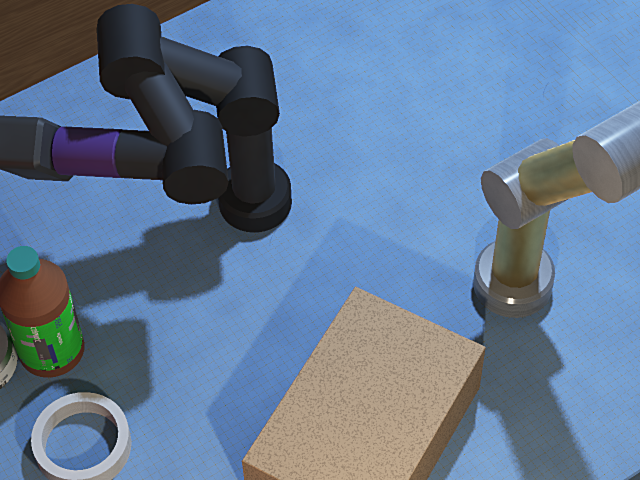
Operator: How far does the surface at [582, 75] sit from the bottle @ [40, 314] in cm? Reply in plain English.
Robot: Best guess: 71 cm.
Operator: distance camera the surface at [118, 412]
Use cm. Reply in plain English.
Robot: Depth: 151 cm.
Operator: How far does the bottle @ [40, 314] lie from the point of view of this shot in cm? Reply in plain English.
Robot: Maybe 146 cm.
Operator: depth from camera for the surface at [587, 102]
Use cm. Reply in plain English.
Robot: 175 cm or so.
